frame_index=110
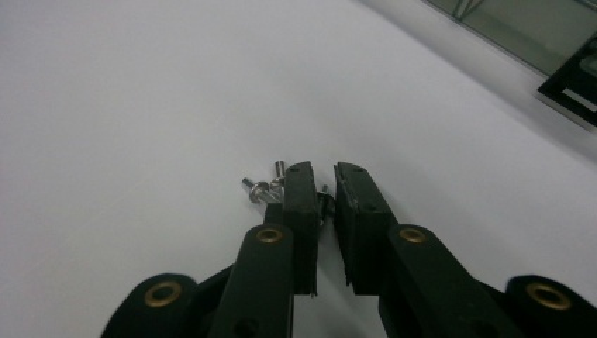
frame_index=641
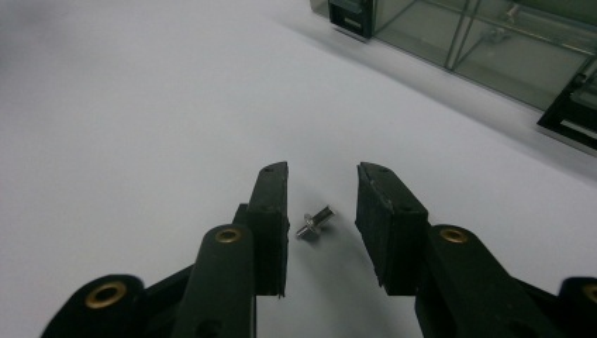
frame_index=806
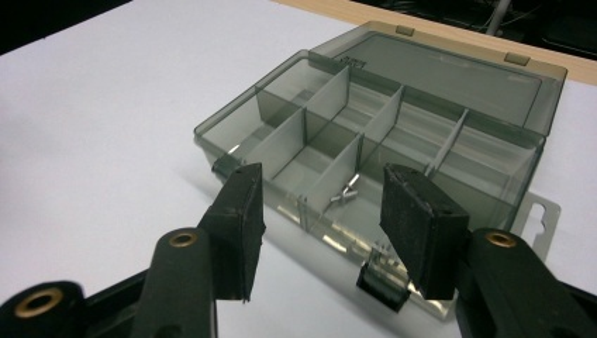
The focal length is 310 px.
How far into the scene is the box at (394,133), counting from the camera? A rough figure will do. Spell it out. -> Ten inches.
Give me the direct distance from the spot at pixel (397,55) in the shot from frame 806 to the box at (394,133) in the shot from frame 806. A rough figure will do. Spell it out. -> Four inches.
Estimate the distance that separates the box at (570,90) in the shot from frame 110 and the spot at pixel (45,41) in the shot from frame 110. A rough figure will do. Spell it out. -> Nine inches.
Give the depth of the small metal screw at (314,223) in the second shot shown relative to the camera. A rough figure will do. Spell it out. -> Five inches.
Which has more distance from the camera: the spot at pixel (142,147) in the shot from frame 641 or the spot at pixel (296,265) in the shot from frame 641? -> The spot at pixel (142,147) in the shot from frame 641.
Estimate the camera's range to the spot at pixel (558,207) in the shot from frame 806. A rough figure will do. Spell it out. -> Seven inches.
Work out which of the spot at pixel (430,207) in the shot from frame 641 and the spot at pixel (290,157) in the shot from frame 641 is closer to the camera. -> The spot at pixel (430,207) in the shot from frame 641.
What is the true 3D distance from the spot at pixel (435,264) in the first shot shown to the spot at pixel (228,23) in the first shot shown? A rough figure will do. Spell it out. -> Six inches.
